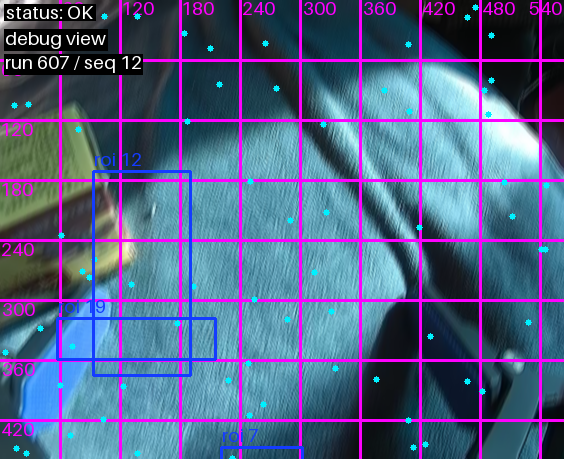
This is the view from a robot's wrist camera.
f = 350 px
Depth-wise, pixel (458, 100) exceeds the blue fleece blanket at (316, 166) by 2.9 cm.
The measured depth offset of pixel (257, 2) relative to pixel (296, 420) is 11.4 cm.
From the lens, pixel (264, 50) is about 19.0 cm away.
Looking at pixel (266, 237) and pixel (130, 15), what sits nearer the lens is pixel (266, 237).
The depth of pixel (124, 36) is 20.4 cm.
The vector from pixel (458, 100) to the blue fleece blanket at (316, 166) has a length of 10.9 cm.
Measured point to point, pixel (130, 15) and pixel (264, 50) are 12.8 cm apart.
